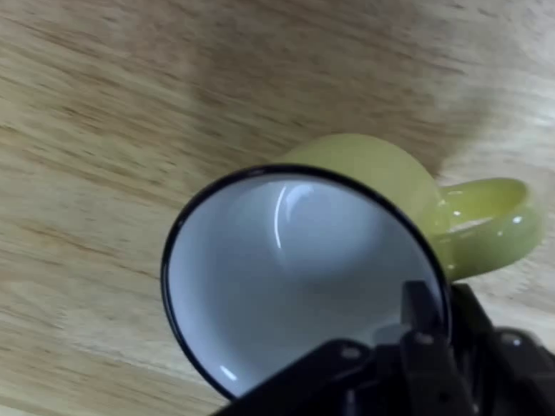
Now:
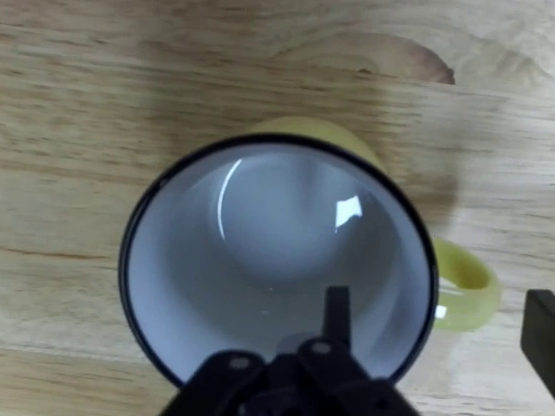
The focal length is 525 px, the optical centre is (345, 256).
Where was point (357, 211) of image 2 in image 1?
hidden
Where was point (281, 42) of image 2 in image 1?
[455, 156]
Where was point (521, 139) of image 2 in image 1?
out of view
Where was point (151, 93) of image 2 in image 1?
hidden
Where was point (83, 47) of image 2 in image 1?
[281, 125]
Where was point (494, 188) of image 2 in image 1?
out of view
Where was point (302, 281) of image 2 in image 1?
hidden
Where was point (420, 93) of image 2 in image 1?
out of view
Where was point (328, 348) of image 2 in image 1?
on the gripper
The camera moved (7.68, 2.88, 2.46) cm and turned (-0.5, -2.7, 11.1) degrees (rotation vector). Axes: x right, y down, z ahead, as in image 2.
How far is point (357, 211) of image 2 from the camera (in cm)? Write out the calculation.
In image 1: hidden, so can't triangulate
Depth ~ 22.9 cm
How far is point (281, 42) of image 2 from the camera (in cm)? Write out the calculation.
In image 1: (455, 156)
Lens distortion: small
With the camera's turn undone = (455, 156) rotated by (0.5, 2.7, -11.1) degrees = (459, 128)
Parallax in x = 459 - 281 = 178 px
Pixels from centre = 459 - 345 = 114 px
Depth = (focal length * move right - pixels from centre * move ahead) / parallax = (525 * 7.68 - 114 * 2.46) / 178 = (4032 - 280.44) / 178 = 3751.56 / 178 = 21.1 cm
